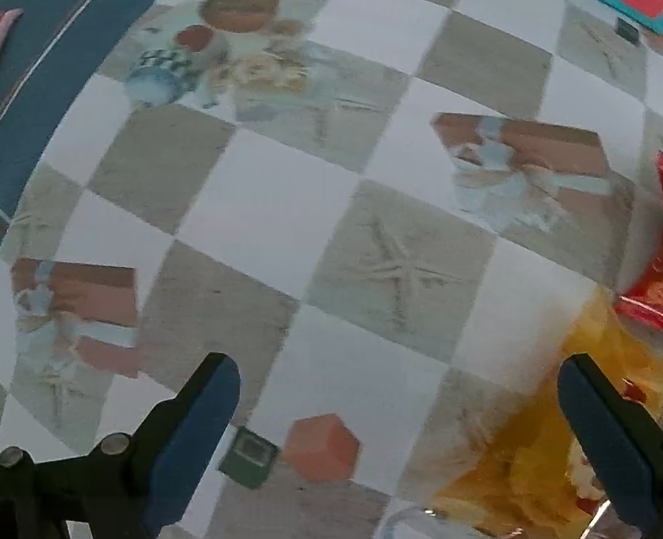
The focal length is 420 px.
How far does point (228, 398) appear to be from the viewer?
10.8 cm

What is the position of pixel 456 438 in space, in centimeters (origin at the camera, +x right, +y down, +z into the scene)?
(5.0, 7.2, 15.7)

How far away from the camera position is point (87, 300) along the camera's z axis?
17.8cm

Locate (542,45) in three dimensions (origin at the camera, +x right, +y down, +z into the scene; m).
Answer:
(0.119, -0.131, 0.191)

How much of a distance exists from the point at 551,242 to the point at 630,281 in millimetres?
49

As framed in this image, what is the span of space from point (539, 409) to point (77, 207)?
0.795 ft

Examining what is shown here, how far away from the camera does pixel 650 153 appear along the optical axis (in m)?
0.174

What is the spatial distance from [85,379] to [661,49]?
40.4cm

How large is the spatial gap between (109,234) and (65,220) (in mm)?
34

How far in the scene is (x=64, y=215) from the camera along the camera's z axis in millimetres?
187

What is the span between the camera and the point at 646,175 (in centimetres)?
17.2

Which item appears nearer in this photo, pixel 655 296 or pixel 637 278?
pixel 655 296

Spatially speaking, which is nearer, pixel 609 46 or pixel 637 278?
pixel 637 278

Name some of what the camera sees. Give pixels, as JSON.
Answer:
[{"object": "yellow bag", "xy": [540, 461]}]

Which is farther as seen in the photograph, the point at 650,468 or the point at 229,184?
the point at 229,184

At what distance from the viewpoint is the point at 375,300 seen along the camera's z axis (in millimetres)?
170

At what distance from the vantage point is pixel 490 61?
190 millimetres

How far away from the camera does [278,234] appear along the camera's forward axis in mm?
178
